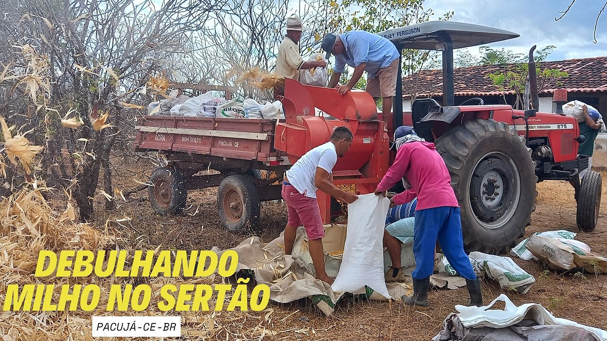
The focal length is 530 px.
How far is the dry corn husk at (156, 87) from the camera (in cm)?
586.3
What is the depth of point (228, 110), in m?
6.445
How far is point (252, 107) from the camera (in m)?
6.297
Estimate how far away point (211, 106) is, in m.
6.820
